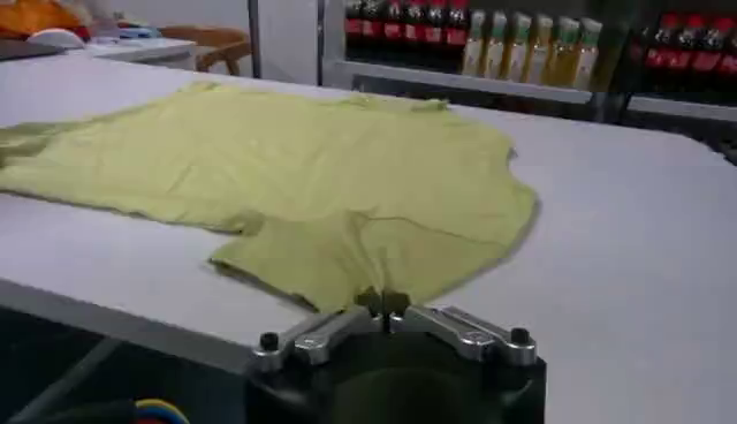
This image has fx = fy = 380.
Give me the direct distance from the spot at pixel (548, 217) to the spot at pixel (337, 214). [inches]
It comes to 7.4 inches.
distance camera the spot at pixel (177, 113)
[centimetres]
Close to 52.2 centimetres.
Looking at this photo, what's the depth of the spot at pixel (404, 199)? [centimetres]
Roughly 34.5 centimetres from the viewpoint.
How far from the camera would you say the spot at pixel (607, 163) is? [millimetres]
Its depth is about 475 millimetres.
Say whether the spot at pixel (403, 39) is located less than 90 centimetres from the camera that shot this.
no
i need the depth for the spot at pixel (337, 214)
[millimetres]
It's about 306 millimetres away.
